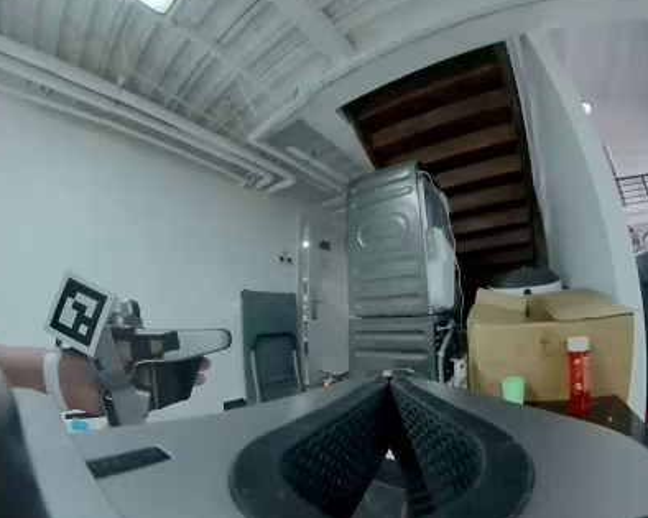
Query: closer one? the cup at column 512, row 388 / the red bottle at column 578, row 379
Result: The red bottle
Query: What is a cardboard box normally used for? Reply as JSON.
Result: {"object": "cardboard box", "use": "storing or carrying things"}
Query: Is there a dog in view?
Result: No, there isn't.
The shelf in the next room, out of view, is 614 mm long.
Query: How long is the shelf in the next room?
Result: The shelf in the next room is 614 mm long.
Query: camera to point column 453, row 216 distance pls
Result: Around 222 centimetres
Query: Not the pixel distance, the real one: how far is the red bottle at column 578, row 379 from the cup at column 512, row 388?
Result: Around 19 centimetres
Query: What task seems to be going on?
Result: Someone seems to be using hand-held grippers at a table, though the exact task isn't clear.
Query: How far away from the viewer does point column 313, row 158 sit?
Result: Around 224 centimetres
